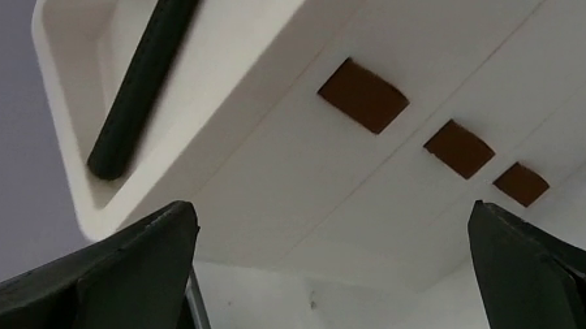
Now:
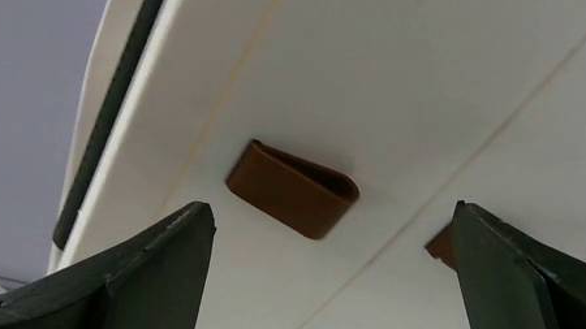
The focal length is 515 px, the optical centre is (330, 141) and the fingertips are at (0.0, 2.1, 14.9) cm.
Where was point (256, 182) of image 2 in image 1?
[342, 90]
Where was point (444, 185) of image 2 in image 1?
[454, 92]
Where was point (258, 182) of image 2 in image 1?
[343, 90]
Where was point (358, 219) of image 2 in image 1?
[393, 122]
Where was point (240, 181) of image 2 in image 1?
[329, 90]
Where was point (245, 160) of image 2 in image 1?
[337, 74]
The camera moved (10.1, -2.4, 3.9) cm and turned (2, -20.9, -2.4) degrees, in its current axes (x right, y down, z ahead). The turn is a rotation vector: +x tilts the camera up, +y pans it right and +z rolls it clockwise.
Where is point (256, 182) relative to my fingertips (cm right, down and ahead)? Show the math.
Match in image 1: (342, 90)
Lens distortion: small
With the camera's turn undone = (342, 90) rotated by (-2, 20.9, 2.4) degrees = (542, 110)
Shift in x = 542 - 256 = 286 px
Pixels from centre = 542 - 330 = 212 px
Depth = (focal length * move right - pixels from centre * move ahead) / shift = (515 * 10.1 - 212 * 3.9) / 286 = (5201.5 - 826.8) / 286 = 4374.7 / 286 = 15.3 cm
Right of the camera = (x - centre x) * depth / focal length = (256 - 330) * 15.3 / 515 = -2.2 cm
Down from the camera = (y - centre y) * depth / focal length = (182 - 141) * 15.3 / 515 = 1.2 cm
Offset = (right, down, depth) - fingertips = (-2.2, 1.2, 15.3) - (0.0, 2.1, 14.9) = (-2.2, -0.9, 0.4) cm
Between the fingers? maybe
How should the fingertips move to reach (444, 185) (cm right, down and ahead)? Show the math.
Match in image 1: (454, 92)
Lens distortion: small
With the camera's turn undone = (454, 92) rotated by (-2, 20.9, 2.4) degrees = (684, 114)
Shift in x = 684 - 444 = 240 px
Pixels from centre = 684 - 330 = 354 px
Depth = (focal length * move right - pixels from centre * move ahead) / shift = (515 * 10.1 - 354 * 3.9) / 240 = (5201.5 - 1380.6) / 240 = 3820.9 / 240 = 15.9 cm
Right of the camera = (x - centre x) * depth / focal length = (444 - 330) * 15.9 / 515 = 3.5 cm
Down from the camera = (y - centre y) * depth / focal length = (185 - 141) * 15.9 / 515 = 1.4 cm
Offset = (right, down, depth) - fingertips = (3.5, 1.4, 15.9) - (0.0, 2.1, 14.9) = (3.5, -0.7, 1.0) cm
Between the fingers? maybe
